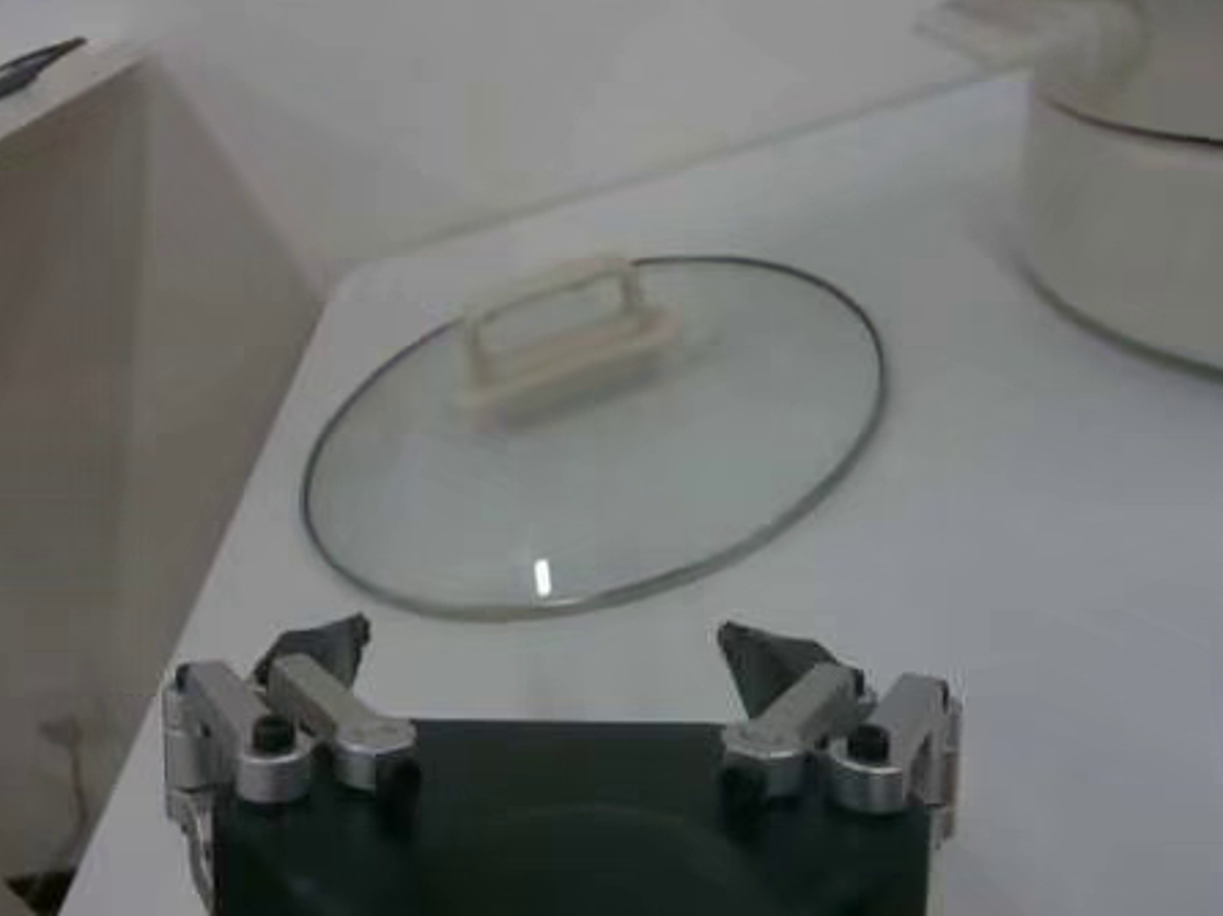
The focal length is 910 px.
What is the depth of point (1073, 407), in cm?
33.5
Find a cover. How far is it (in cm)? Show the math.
Location: (596, 442)
Opposite edges: (311, 535), (876, 333)
Apparent size = √((876 − 311)² + (535 − 333)²) = 600 px
True size ≈ 27.4 cm
Depth = focal length × true size / apparent size = 910 × 27.4 / 600 = 41.6 cm
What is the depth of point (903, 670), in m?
0.267
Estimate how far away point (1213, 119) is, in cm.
27.7
